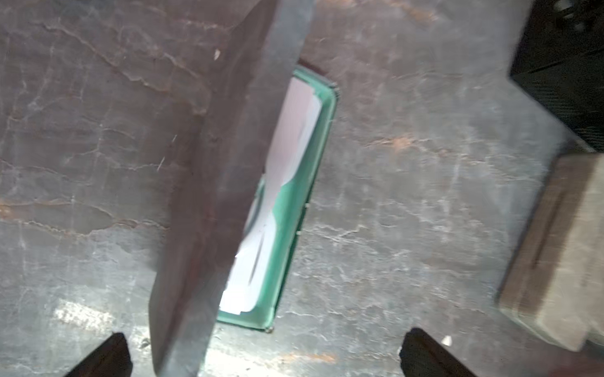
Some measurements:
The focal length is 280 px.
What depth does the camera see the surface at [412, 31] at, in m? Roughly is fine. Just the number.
0.24
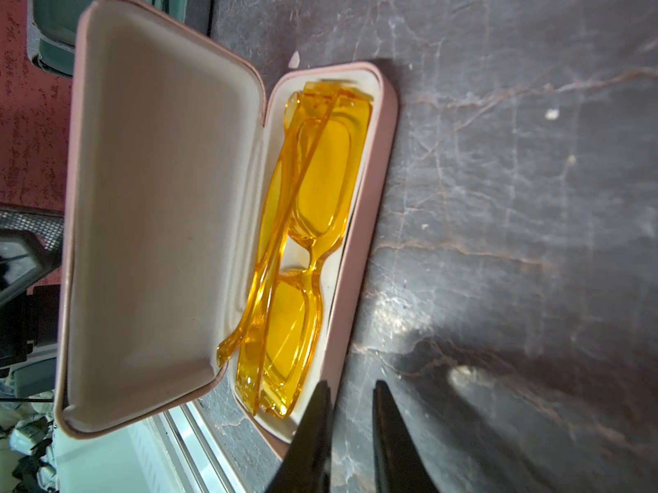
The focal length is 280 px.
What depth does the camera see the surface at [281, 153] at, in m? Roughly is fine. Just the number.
0.14
